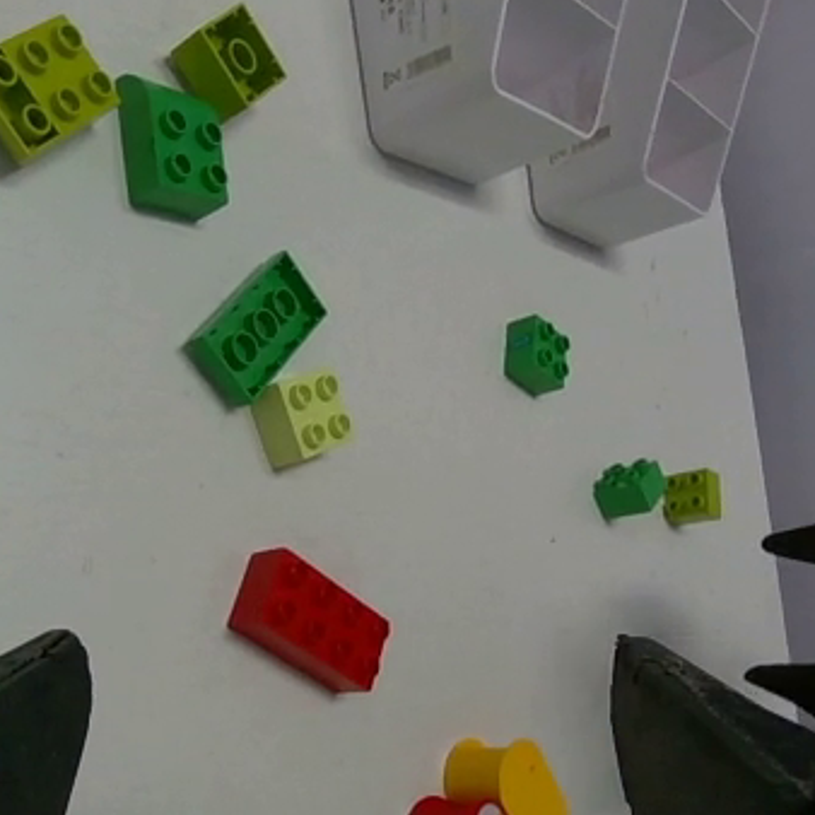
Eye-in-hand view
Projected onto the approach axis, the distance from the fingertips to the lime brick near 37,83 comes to 221 mm.
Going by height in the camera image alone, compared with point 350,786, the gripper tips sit higher.
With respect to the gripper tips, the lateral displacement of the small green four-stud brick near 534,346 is 86 mm right.
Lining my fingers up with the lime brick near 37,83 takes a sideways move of 105 mm left.
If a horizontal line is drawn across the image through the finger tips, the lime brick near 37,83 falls above it.
